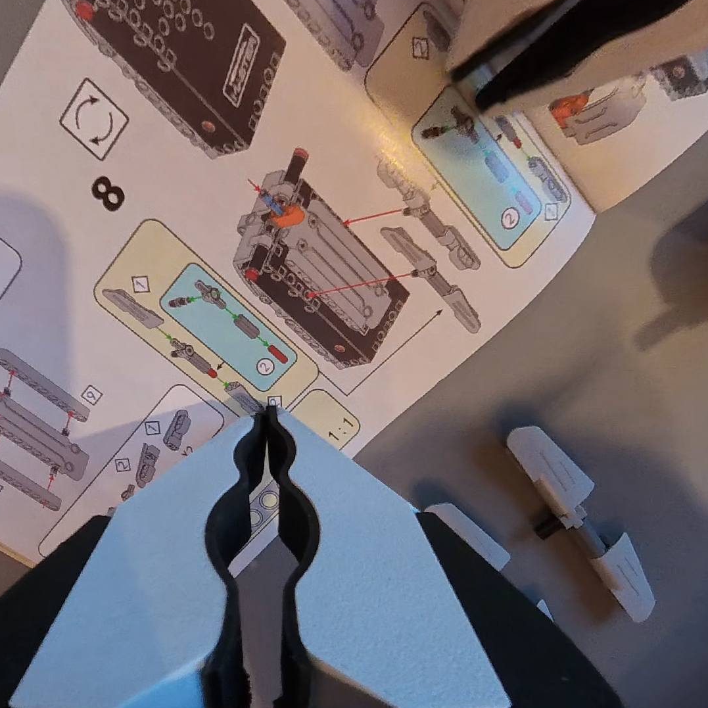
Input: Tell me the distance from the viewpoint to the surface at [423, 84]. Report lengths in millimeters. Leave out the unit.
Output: 144
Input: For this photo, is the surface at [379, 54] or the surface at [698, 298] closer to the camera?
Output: surface at [379, 54]
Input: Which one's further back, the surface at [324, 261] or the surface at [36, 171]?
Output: surface at [324, 261]
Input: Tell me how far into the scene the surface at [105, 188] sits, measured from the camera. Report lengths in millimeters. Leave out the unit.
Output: 125
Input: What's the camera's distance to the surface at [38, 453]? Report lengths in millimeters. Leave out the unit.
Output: 136
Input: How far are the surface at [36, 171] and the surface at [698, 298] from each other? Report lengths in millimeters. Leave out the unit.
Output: 183
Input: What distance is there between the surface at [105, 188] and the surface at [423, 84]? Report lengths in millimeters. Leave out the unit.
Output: 78
